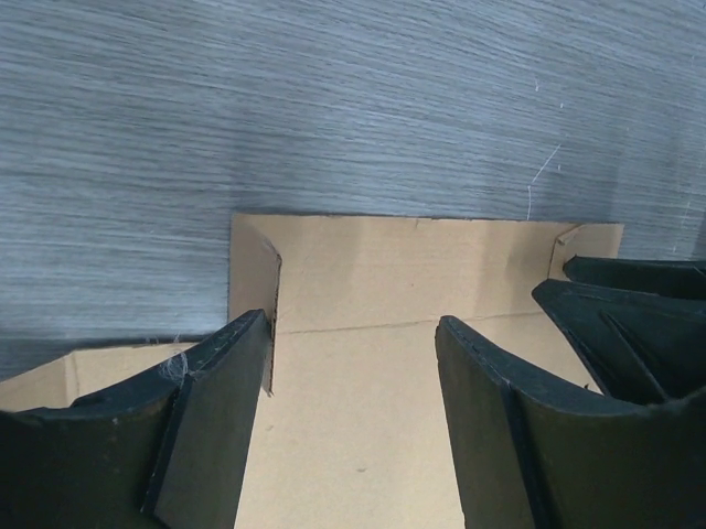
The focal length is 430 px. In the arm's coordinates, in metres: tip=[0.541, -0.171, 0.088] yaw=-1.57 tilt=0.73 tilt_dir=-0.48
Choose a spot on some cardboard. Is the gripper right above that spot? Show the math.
Cardboard: pixel (351, 451)
Spot straight below the gripper: (294, 268)
Error right in the picture ≈ 0.032 m
Error up in the picture ≈ -0.114 m
Picture right, in the arm's axes = (cos(yaw), sin(yaw)) = (cos(-1.57), sin(-1.57)) = (0.001, -1.000)
Picture up, in the arm's axes = (-sin(yaw), cos(yaw)) = (1.000, 0.001)
Move = error right × picture right + error up × picture up = 0.032 × (0.001, -1.000) + (-0.114) × (1.000, 0.001) = (-0.114, -0.032) m
New position = tip + move = (0.541, -0.171) + (-0.114, -0.032) = (0.427, -0.203) m
Length of the move = √((-0.114)² + (-0.032)²) = 0.118 m
Lined up (within 0.02 m)? 0.118 ≥ 0.02, so no
